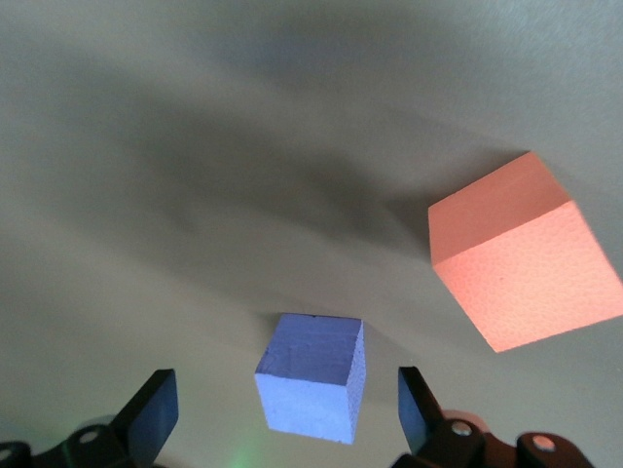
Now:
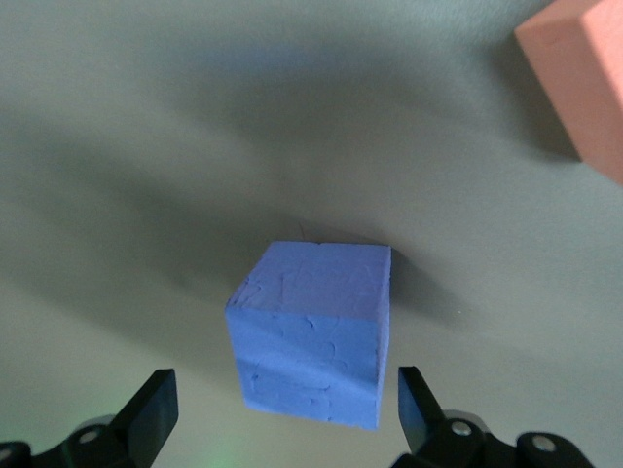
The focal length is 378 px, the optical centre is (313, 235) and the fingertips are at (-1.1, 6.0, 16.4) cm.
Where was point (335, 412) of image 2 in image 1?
[326, 432]
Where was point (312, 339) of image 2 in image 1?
[309, 394]
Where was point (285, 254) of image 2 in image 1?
[292, 327]
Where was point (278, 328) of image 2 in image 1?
[288, 387]
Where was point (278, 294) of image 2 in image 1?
[288, 363]
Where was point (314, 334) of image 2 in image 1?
[310, 391]
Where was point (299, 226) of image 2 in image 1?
[301, 304]
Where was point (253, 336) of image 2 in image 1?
[273, 390]
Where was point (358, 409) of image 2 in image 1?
[340, 431]
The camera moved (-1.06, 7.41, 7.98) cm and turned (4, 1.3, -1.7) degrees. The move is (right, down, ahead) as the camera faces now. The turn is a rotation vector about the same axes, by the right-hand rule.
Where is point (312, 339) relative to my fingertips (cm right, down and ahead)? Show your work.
Same point in image 1: (309, 394)
Lens distortion: small
Without the rotation = (309, 394) rotated by (-4, -1.3, 1.7) degrees = (295, 426)
Parallax in y = 426 - 339 = 87 px
Pixels from centre = 426 - 235 = 191 px
Depth = (focal length * move down - pixels from centre * move ahead) / parallax = (378 * 7.41 - 191 * 7.98) / 87 = (2800.98 - 1524.18) / 87 = 1276.8 / 87 = 14.7 cm
Right of the camera = (x - centre x) * depth / focal length = (312 - 313) * 14.7 / 378 = 0.0 cm
Down from the camera = (y - centre y) * depth / focal length = (339 - 235) * 14.7 / 378 = 4.0 cm
From the fingertips = (right, down, depth) - fingertips = (0.0, 4.0, 14.7) - (-1.1, 6.0, 16.4) = (1.1, -2.0, -1.7) cm
Would the fingertips close on that exact spot? no
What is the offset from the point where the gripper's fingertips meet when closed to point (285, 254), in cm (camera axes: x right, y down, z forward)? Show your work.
Same point in image 1: (292, 327)
Lens distortion: small
Without the rotation = (292, 327) rotated by (-4, -1.3, 1.7) degrees = (280, 355)
Parallax in y = 355 - 254 = 101 px
Pixels from centre = 355 - 235 = 120 px
Depth = (focal length * move down - pixels from centre * move ahead) / parallax = (378 * 7.41 - 120 * 7.98) / 101 = (2800.98 - 957.6) / 101 = 1843.38 / 101 = 18.3 cm
Right of the camera = (x - centre x) * depth / focal length = (285 - 313) * 18.3 / 378 = -1.4 cm
Down from the camera = (y - centre y) * depth / focal length = (254 - 235) * 18.3 / 378 = 0.9 cm
From the fingertips = (right, down, depth) - fingertips = (-1.4, 0.9, 18.3) - (-1.1, 6.0, 16.4) = (-0.3, -5.1, 1.9) cm
Would the fingertips close on that exact spot? no
